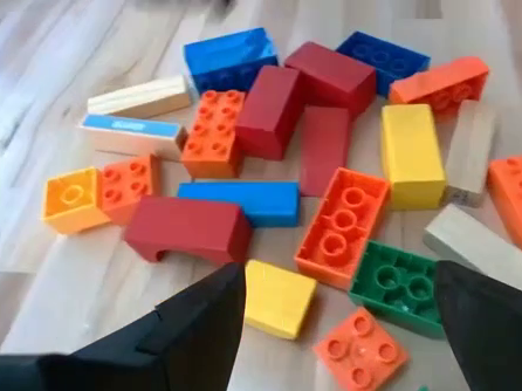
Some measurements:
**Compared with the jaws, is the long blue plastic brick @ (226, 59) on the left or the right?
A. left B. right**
A

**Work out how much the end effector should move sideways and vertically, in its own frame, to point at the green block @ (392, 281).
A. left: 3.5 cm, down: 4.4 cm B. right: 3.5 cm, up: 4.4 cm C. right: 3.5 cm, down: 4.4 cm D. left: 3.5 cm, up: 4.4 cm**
C

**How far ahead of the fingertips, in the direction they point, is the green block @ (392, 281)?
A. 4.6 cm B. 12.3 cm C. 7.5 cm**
C

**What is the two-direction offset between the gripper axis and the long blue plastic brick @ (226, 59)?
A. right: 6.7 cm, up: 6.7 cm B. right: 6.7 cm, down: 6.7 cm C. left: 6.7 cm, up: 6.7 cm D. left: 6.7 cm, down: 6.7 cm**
C

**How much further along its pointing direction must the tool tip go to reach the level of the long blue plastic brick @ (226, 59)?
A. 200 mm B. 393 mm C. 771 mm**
A

